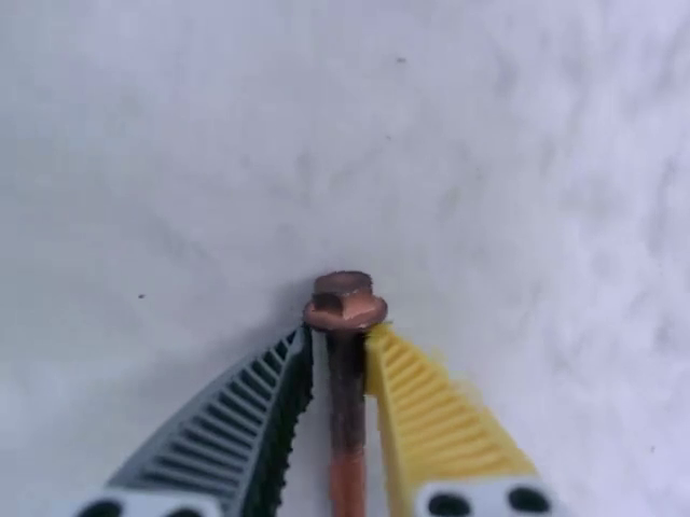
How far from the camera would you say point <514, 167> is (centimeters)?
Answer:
About 13.6 centimeters from the camera.
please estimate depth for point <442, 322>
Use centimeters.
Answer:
I'd estimate 14.1 centimeters.
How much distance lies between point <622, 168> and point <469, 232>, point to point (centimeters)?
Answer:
Just about 5.0 centimeters.
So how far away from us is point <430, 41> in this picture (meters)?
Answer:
0.124 meters, roughly.
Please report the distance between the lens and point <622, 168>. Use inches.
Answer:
It's about 5.6 inches away.
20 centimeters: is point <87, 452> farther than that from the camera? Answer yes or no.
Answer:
No.
